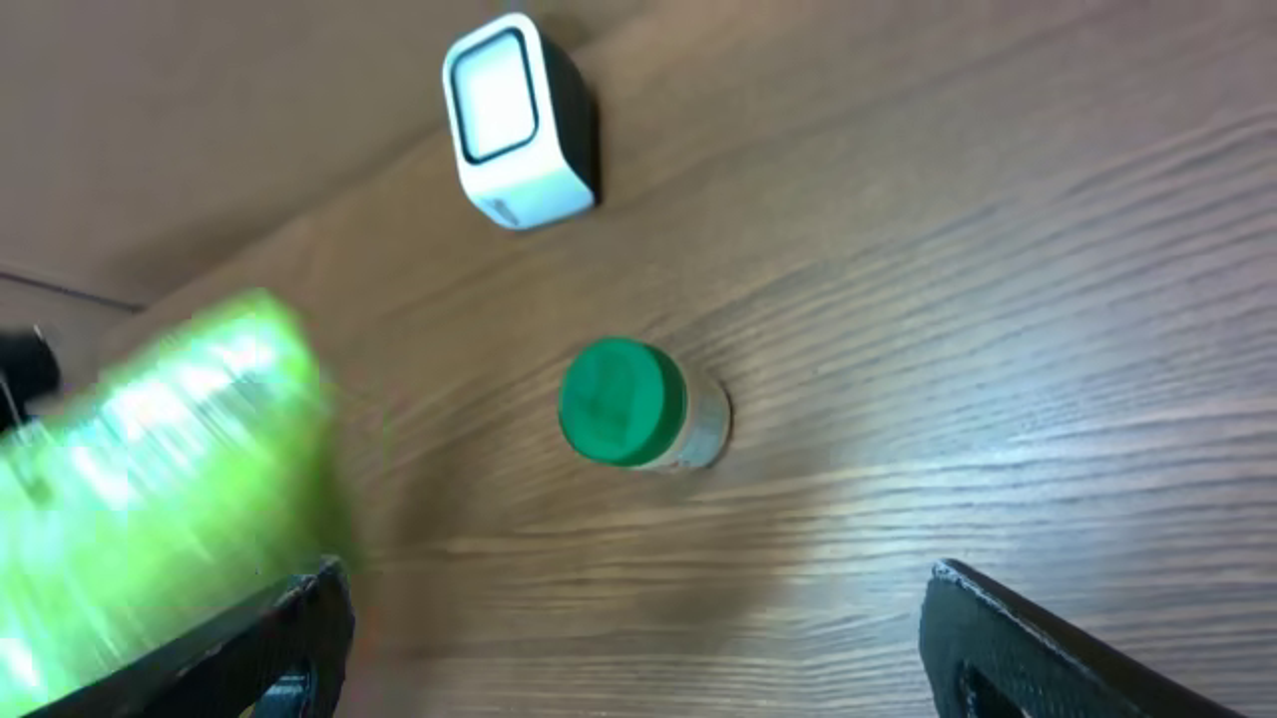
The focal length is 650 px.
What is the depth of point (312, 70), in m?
0.540
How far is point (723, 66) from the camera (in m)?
0.448
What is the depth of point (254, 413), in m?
0.136
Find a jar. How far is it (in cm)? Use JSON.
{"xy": [645, 407], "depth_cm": 31.9}
